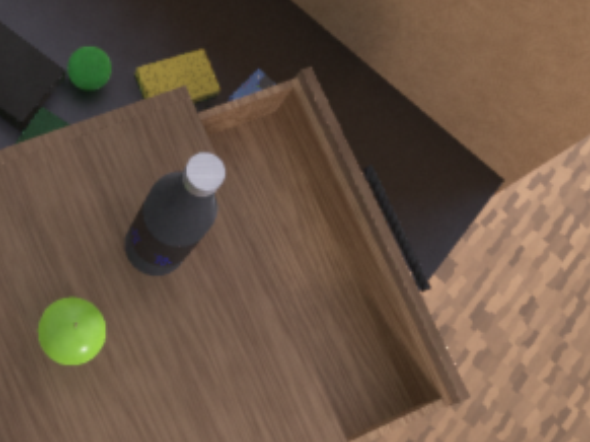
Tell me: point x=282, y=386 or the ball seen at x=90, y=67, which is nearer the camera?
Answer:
point x=282, y=386
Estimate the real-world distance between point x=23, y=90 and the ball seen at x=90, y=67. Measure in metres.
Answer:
0.09 m
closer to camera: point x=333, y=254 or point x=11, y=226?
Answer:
point x=11, y=226
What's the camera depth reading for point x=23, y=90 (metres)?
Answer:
1.39 m
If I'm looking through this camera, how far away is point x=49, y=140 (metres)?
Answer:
1.06 m
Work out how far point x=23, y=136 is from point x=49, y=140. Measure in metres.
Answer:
0.34 m
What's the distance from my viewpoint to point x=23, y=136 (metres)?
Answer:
1.38 m
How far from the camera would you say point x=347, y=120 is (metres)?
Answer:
1.55 m
